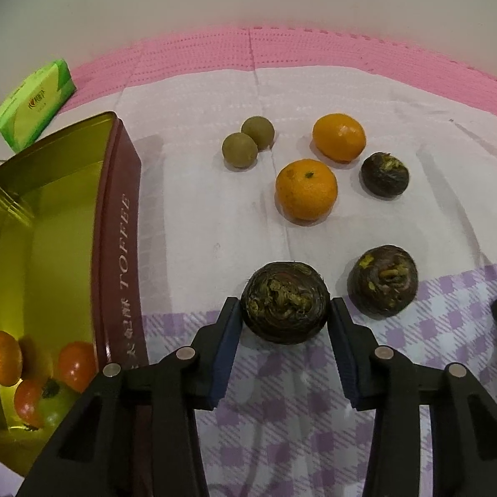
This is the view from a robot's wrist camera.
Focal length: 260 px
Would you mind estimating how wide the dark mangosteen is? Round it. about 4 centimeters
What's the 3D distance the open gold toffee tin at (118, 222) to the dark mangosteen at (286, 308)? Round it. about 10 centimeters
